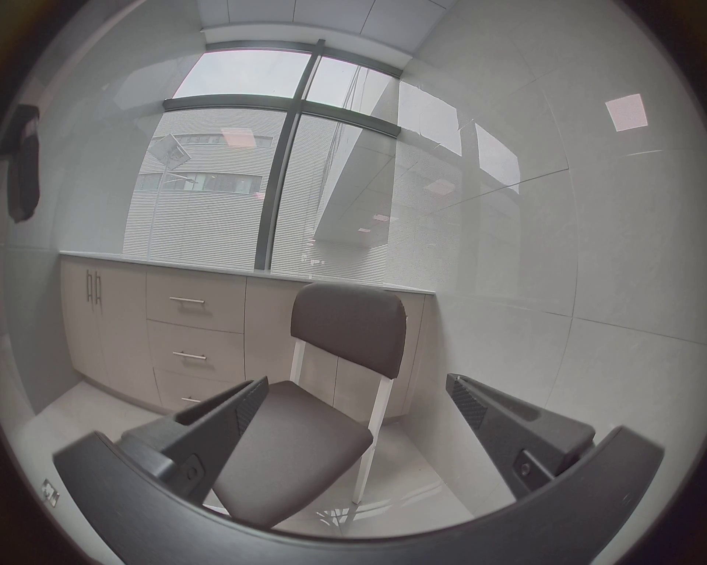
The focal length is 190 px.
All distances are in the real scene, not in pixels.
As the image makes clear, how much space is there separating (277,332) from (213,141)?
131.4 cm

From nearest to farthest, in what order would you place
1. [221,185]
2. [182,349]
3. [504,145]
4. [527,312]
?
[527,312] < [504,145] < [182,349] < [221,185]

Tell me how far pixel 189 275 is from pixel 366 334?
66.7cm

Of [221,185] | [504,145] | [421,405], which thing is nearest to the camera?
[504,145]

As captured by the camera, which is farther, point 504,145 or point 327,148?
point 327,148

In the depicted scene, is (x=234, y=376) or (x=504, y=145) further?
(x=234, y=376)

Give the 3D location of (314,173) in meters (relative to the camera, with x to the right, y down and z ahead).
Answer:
(-0.254, -0.716, 1.129)

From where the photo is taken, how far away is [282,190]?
1.073 m

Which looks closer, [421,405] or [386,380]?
[386,380]

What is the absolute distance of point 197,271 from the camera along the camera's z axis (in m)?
0.578

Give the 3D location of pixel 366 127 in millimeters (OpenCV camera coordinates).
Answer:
(104, -1211, 1220)

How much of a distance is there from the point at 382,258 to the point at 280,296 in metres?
0.792

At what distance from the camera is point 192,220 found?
939mm

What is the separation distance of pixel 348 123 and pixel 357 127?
7.9 cm

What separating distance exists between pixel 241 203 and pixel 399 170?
1.081m

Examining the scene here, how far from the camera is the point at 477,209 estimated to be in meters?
0.621

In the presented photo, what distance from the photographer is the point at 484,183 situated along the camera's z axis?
0.577 metres

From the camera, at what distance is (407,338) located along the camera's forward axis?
848mm

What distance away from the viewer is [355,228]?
1219mm

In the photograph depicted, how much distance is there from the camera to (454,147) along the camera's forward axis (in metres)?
0.711

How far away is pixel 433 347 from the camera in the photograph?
2.633 feet

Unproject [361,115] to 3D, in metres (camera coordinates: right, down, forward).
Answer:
(0.062, -1.327, 1.200)

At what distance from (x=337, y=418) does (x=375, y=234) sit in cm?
108.3
